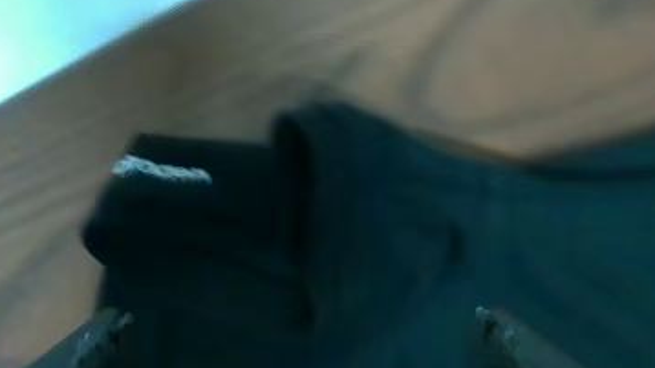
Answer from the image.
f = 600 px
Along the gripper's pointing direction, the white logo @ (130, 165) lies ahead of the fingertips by 13.5 cm.
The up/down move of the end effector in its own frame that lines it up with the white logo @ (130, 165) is 4.6 cm down.
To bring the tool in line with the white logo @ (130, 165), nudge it left.
